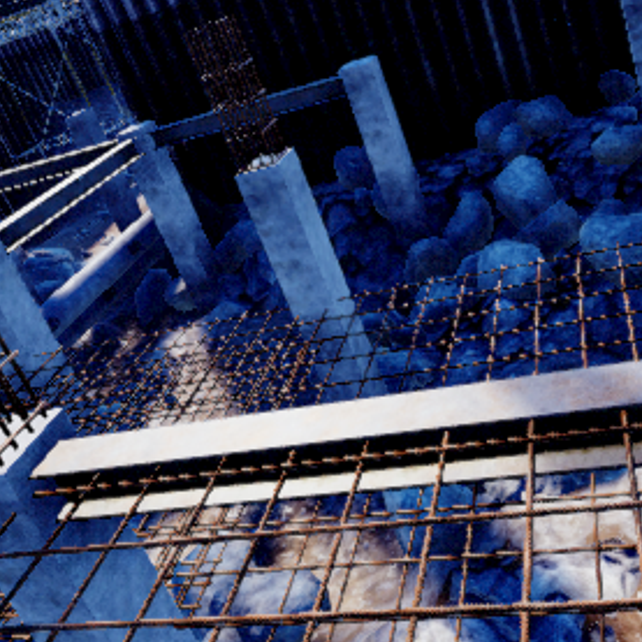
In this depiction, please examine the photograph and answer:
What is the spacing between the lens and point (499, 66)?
14.4 m

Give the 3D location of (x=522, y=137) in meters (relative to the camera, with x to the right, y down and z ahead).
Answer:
(4.01, -3.66, 14.00)

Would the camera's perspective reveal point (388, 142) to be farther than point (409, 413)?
Yes

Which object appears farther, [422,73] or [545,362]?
[422,73]

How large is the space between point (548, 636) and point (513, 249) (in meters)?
6.39

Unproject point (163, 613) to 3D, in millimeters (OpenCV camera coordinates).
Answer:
(-1120, 2067, 6032)

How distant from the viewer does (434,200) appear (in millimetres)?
14668

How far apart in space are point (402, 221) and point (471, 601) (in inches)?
322

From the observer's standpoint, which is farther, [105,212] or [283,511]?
[105,212]

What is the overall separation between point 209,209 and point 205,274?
2.32m

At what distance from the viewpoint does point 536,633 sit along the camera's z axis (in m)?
6.89

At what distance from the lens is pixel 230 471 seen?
4445 millimetres

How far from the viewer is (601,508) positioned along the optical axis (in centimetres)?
324

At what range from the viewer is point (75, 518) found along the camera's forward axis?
16.8ft

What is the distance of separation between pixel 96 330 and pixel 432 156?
353 inches

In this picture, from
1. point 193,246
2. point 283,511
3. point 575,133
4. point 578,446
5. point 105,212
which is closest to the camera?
point 578,446

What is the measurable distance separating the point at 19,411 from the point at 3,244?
25.0 ft

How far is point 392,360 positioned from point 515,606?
8662 millimetres

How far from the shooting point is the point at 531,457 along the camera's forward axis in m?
3.68

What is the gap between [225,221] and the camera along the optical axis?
58.3ft

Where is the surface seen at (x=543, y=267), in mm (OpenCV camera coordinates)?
(3523, -887, 11427)

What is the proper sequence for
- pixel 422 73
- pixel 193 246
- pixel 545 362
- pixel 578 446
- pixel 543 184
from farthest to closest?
pixel 193 246, pixel 422 73, pixel 543 184, pixel 545 362, pixel 578 446

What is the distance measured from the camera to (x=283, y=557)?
10.6 meters
